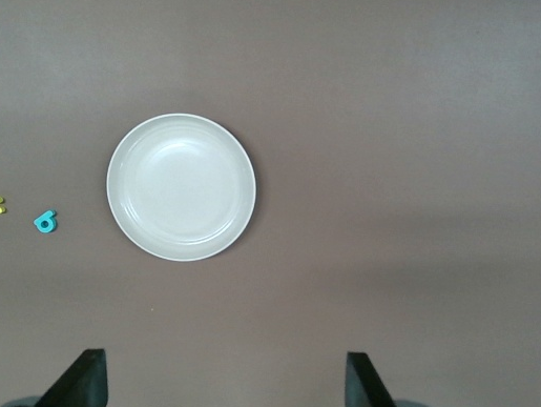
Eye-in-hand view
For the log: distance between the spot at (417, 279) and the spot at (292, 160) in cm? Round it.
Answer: The 3D distance between the spot at (417, 279) and the spot at (292, 160) comes to 25 cm.
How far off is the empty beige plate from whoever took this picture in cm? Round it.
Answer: Looking through the camera, the empty beige plate is about 56 cm away.
